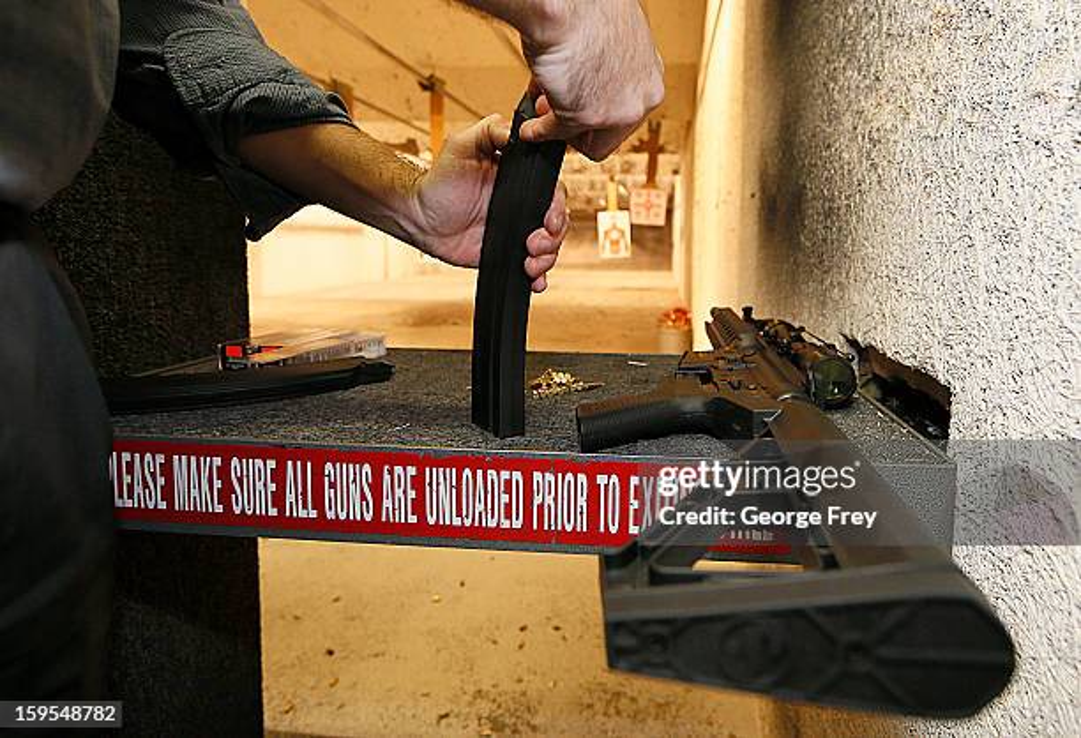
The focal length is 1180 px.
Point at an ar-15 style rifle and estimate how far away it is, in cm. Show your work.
Pixel: (846, 574)
Edges: (656, 391), (935, 715)
Apparent size = sqrt((935 - 656)**2 + (715 - 391)**2) = 428 px
Real size ~ 25.0 cm
Depth = focal length * real size / apparent size = 1180 * 25.0 / 428 = 68.9 cm
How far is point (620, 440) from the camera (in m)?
1.00
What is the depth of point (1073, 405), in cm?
81.5
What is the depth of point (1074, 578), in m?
0.81
